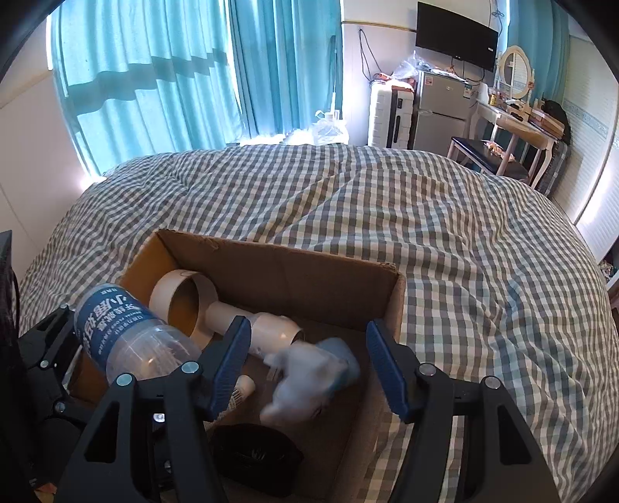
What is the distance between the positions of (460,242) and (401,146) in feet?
5.120

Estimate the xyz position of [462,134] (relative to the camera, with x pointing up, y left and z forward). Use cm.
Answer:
(96.4, -116.8, 135.9)

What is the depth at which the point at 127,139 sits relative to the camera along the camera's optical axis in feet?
2.542

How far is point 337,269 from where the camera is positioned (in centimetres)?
15.7

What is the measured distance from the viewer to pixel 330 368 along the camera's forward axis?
0.573ft

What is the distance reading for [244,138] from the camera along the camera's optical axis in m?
2.000

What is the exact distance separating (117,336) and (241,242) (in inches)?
4.31

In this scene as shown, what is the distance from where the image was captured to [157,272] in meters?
0.200

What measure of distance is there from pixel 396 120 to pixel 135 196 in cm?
160.5

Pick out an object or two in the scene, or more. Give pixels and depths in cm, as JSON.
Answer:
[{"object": "box", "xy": [293, 279], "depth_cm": 18.1}, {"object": "white suitcase", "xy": [389, 115], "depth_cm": 135.2}, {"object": "white bottle", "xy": [244, 387], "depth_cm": 18.6}, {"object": "tape roll", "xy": [181, 305], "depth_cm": 21.3}, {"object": "small fridge", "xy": [441, 112], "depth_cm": 126.6}, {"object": "jar", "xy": [128, 336], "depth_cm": 9.8}]

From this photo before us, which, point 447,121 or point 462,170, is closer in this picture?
point 462,170

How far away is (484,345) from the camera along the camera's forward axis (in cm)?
18.7

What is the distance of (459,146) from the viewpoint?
3.668 ft

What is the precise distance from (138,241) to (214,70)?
1741mm

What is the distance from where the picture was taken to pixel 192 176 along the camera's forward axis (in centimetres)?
44.0

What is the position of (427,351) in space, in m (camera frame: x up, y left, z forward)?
(-0.088, -0.113, 0.197)

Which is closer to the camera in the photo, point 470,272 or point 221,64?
point 470,272

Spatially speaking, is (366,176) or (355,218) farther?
(366,176)
